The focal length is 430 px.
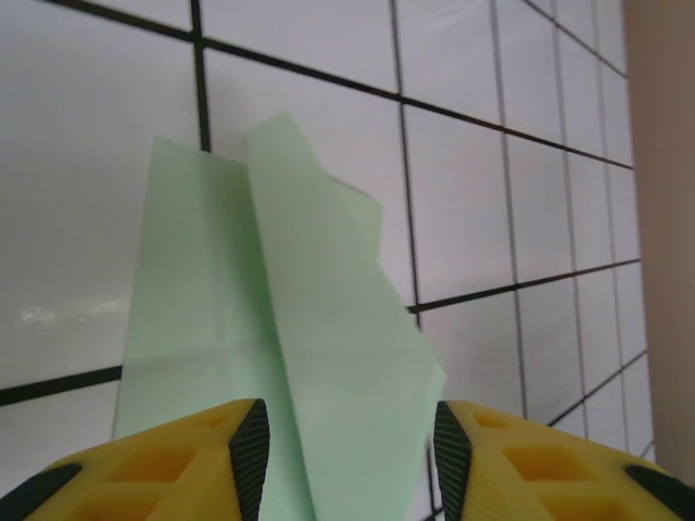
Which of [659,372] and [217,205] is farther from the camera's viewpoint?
[659,372]

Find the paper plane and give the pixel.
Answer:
(315, 326)

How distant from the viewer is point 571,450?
0.067m

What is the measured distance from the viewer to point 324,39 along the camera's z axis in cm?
17.3

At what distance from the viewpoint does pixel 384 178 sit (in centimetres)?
19.4

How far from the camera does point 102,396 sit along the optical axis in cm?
11.4

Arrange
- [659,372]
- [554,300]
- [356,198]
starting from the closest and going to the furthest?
1. [356,198]
2. [554,300]
3. [659,372]

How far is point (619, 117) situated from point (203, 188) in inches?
18.39

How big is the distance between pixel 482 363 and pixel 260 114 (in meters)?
0.178

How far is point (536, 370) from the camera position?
0.939 feet

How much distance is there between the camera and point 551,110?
12.75 inches

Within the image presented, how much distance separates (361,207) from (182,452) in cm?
13.0

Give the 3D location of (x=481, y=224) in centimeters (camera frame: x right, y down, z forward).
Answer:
(7.9, -2.2, 24.8)

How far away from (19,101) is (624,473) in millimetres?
146

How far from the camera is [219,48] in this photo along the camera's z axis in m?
0.142

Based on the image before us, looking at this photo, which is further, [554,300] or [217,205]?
[554,300]

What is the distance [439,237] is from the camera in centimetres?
21.9

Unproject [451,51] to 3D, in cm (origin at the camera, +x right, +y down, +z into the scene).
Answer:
(5.8, -11.7, 23.5)
